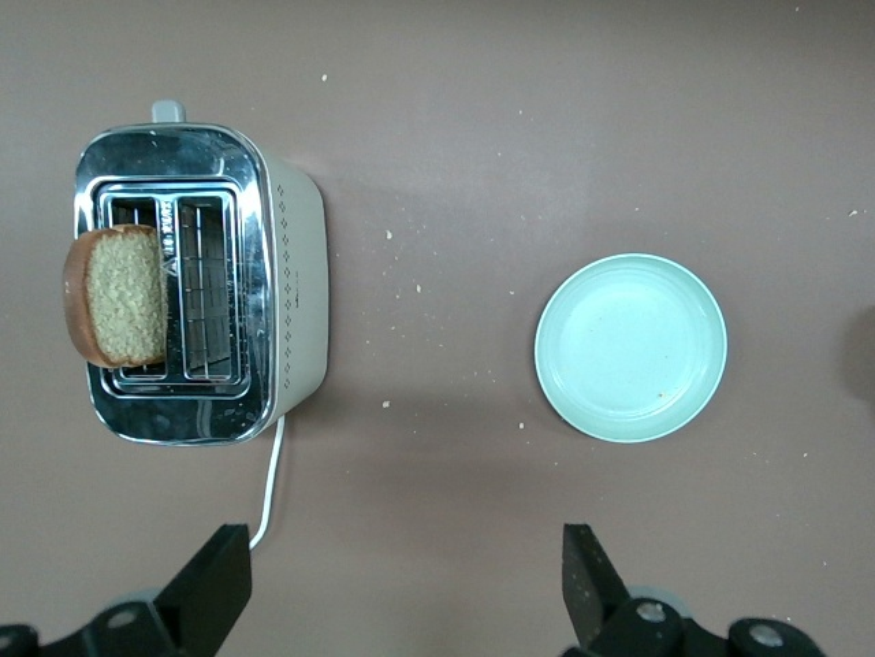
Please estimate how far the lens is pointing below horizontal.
~84°.

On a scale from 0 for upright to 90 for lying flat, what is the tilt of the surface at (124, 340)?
~11°.

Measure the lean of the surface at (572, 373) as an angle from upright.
~86°.

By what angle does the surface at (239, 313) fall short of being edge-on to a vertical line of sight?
~84°.

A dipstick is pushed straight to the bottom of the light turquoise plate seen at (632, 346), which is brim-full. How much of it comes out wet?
~12 mm.

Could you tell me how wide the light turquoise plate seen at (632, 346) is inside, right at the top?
~183 mm.

